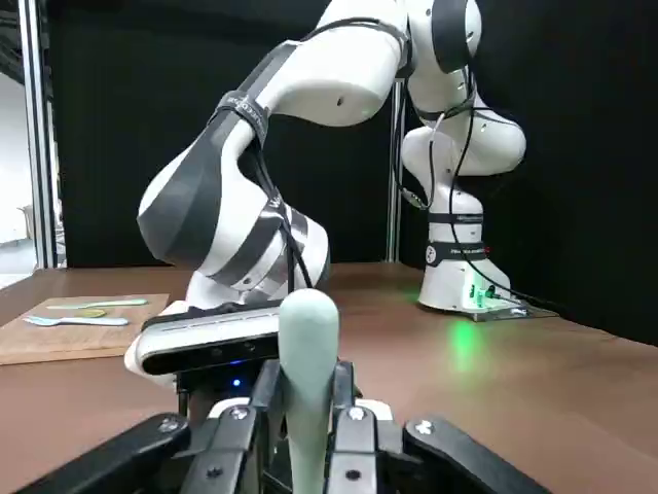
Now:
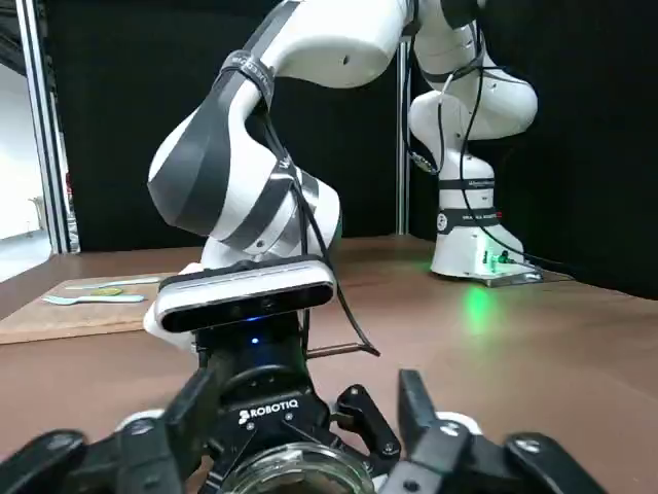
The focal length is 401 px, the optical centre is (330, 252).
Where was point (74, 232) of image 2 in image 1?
[62, 243]
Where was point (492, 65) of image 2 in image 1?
[483, 106]
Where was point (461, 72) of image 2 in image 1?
[452, 112]
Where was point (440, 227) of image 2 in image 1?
[429, 260]
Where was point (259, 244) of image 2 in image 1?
[246, 281]
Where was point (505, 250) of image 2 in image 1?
[492, 285]
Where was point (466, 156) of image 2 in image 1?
[455, 191]
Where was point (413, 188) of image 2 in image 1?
[404, 216]
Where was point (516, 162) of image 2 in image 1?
[505, 197]
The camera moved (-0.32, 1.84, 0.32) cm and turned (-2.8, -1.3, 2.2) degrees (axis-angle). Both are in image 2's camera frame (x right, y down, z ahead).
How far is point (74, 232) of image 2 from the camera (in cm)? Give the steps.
In image 1: (62, 243)
Lens distortion: small
Corrected for the turn = (62, 243) rotated by (2.8, 1.3, -2.2) degrees = (74, 234)
Shift in y = 234 - 232 = 2 px, too small to triangulate
Estimated depth ≈ 120.8 cm
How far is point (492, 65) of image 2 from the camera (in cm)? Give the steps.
In image 1: (483, 106)
Lens distortion: small
Corrected for the turn = (483, 106) rotated by (2.8, 1.3, -2.2) degrees = (490, 76)
Shift in y = 76 - 65 = 11 px
Pixels from centre = 76 - 252 = -176 px
Depth = (focal length · move down - pixels from centre · move ahead) / shift = (401 · 1.84 - (-176) · 0.32) / 11 = (737.84 - (-56.32)) / 11 = 794.16 / 11 = 72.2 cm
